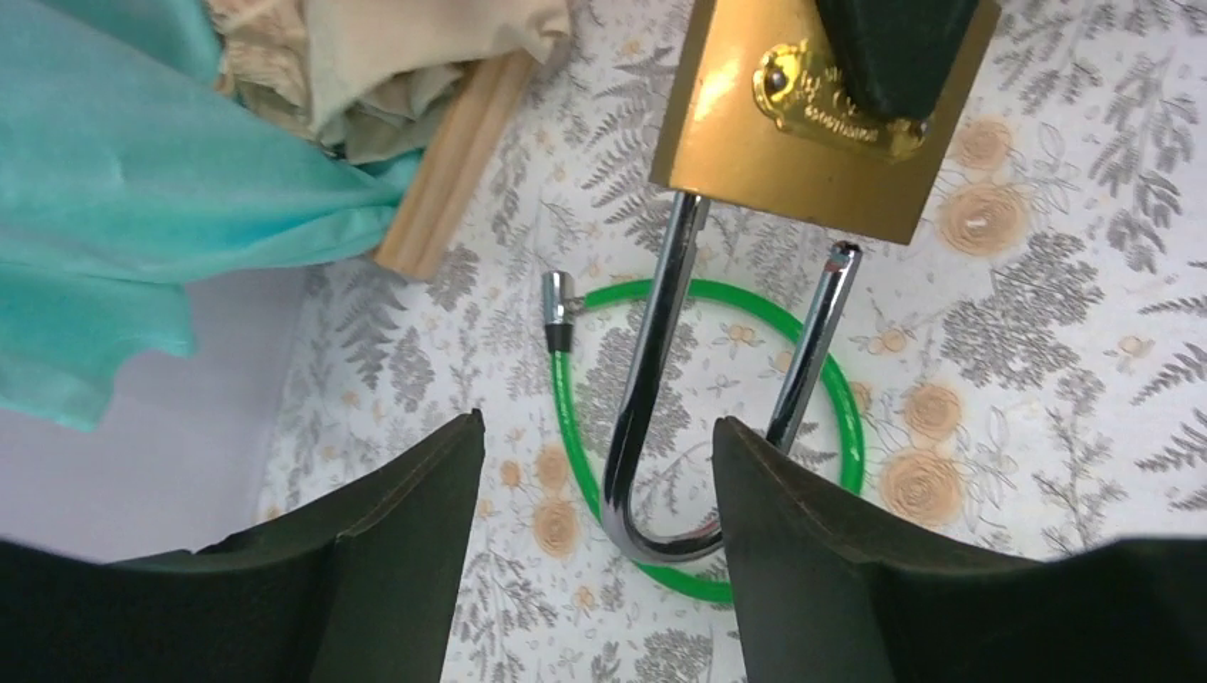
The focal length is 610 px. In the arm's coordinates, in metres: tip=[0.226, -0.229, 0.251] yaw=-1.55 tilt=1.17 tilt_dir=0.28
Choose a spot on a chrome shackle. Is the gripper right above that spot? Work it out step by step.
Chrome shackle: pixel (646, 370)
Spot straight below the gripper: (821, 458)
Error right in the picture ≈ 0.018 m (measured in the arm's xy plane; from this camera angle, the point appears left of the landing spot)
Error up in the picture ≈ 0.011 m
Picture right, in the arm's axes = (cos(yaw), sin(yaw)) = (cos(-1.55), sin(-1.55)) = (0.021, -1.000)
Picture up, in the arm's axes = (-sin(yaw), cos(yaw)) = (1.000, 0.021)
Move = error right · picture right + error up · picture up = 0.018 · (0.021, -1.000) + 0.011 · (1.000, 0.021) = (0.011, -0.018) m
Goal = tip + move = (0.226, -0.229) + (0.011, -0.018) = (0.237, -0.247) m
Distance to move = √(0.011² + (-0.018)²) = 0.021 m
Lined up (within 0.02 m)? 0.021 ≥ 0.02, so no
